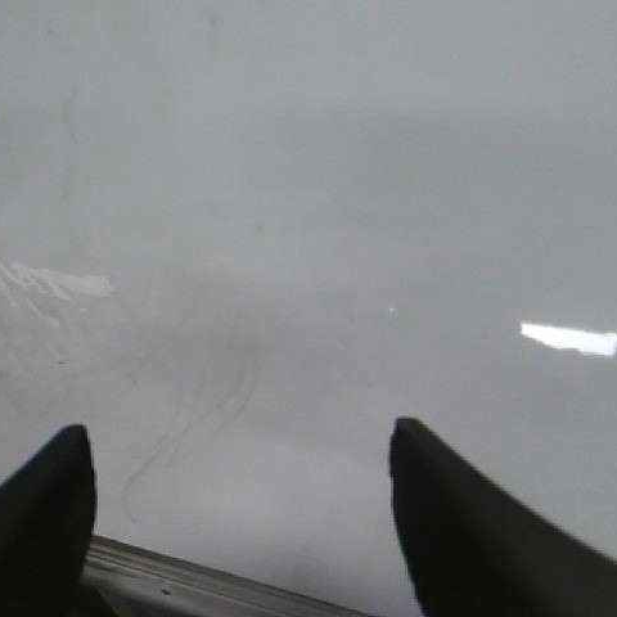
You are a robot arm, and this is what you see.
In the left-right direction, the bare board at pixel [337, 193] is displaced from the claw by 4 centimeters to the right.
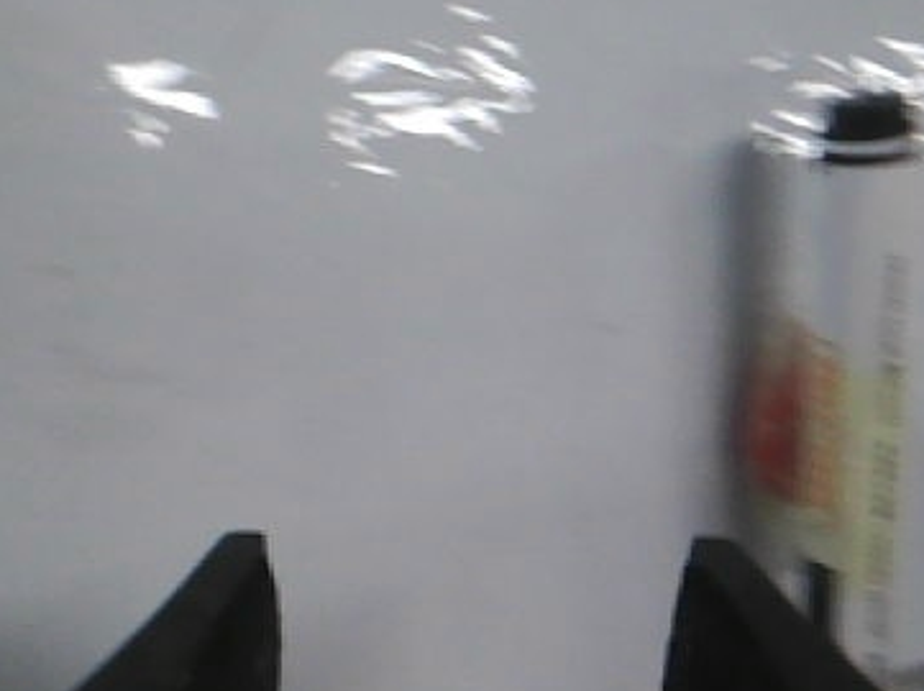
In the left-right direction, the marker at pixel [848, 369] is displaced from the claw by 7 centimeters to the right.
